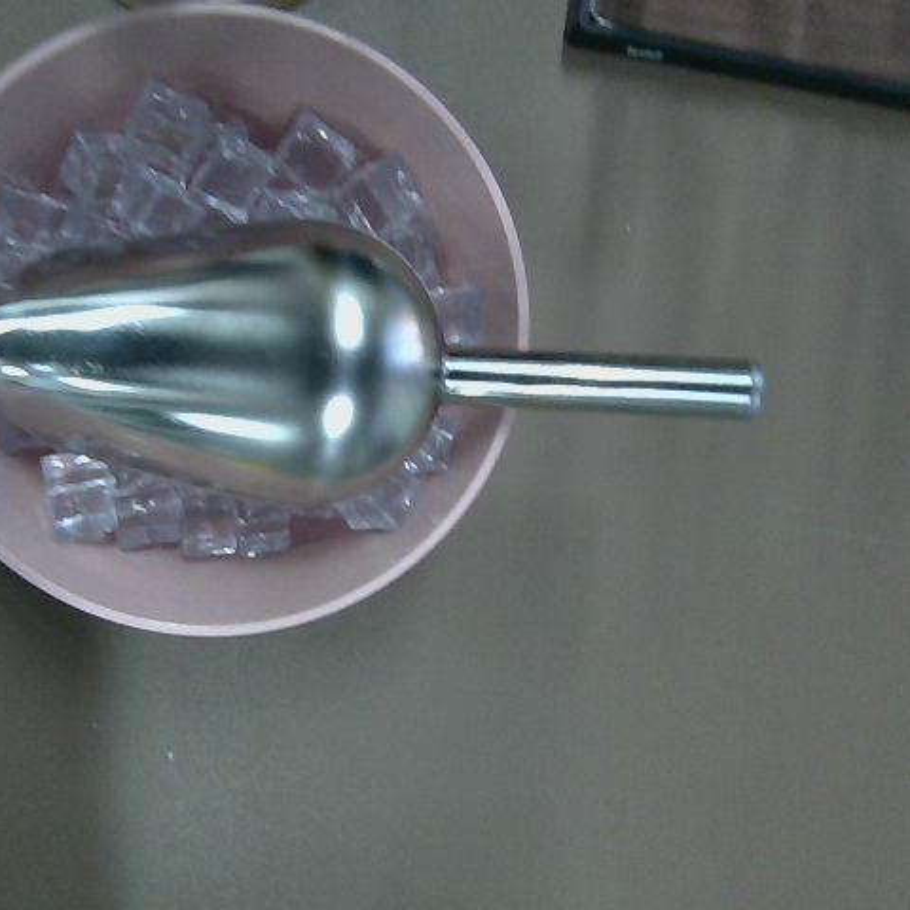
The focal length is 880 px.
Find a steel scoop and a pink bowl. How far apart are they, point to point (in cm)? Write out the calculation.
Steel scoop: pixel (264, 361), depth ≈ 26.3 cm
Pink bowl: pixel (264, 65), depth ≈ 29.5 cm
Difference across the image ≈ 10.3 cm
Depth difference = 29.5 − 26.3 = 3.2 cm
Distance = √(difference across the image² + depth difference²) = √(10.3² + 3.2²) = 10.8 cm
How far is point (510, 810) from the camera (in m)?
0.396
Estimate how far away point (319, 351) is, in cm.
26.1
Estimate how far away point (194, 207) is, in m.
0.309
